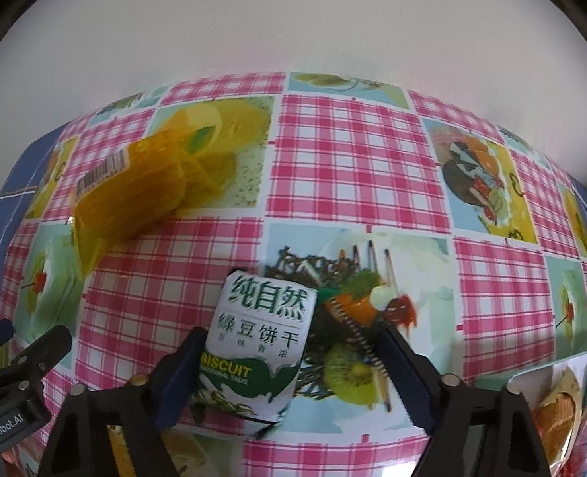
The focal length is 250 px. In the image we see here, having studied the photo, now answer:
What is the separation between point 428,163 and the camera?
0.17 meters

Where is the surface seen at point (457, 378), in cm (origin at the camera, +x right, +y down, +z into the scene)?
(5.8, 4.7, 6.1)

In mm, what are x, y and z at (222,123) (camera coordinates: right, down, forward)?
(-57, -94, 178)

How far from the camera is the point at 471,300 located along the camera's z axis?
0.12 metres

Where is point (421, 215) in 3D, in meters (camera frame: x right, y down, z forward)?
(0.085, -0.017, 0.146)

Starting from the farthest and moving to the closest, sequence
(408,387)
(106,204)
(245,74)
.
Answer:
(245,74), (106,204), (408,387)

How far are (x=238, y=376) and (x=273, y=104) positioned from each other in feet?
0.65

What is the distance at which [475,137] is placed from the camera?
184 mm

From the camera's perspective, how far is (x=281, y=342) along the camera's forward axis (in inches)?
3.58

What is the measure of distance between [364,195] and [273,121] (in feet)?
0.30

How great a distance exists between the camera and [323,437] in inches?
3.57

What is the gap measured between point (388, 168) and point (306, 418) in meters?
0.16

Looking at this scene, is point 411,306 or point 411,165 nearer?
point 411,306

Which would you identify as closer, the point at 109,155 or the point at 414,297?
the point at 414,297

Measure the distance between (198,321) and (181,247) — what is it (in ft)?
0.15

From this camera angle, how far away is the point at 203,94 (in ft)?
0.65

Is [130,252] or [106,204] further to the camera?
[130,252]

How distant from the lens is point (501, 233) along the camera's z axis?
143 mm

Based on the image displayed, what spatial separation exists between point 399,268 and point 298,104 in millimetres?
153

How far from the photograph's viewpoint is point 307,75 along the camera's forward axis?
0.21 metres

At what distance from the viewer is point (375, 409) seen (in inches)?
3.81

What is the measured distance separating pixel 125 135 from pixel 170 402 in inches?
9.24

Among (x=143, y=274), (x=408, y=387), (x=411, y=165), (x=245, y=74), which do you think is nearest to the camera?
(x=408, y=387)
